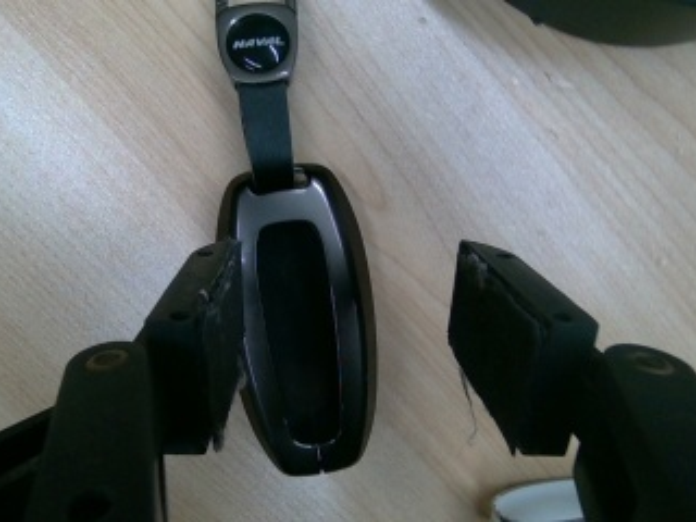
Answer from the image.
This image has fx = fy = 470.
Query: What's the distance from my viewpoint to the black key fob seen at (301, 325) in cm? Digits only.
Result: 12.4
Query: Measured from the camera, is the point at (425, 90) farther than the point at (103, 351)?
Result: Yes.
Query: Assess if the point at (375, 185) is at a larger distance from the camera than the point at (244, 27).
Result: Yes.
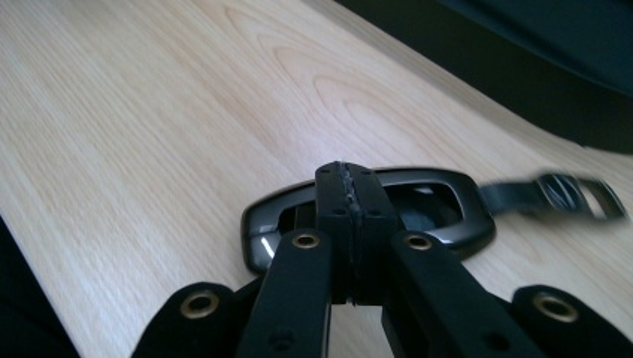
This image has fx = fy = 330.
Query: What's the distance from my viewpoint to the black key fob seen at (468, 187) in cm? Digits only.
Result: 10.8
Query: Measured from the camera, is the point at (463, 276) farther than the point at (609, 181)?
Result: No.
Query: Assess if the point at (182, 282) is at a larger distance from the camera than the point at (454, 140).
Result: No.
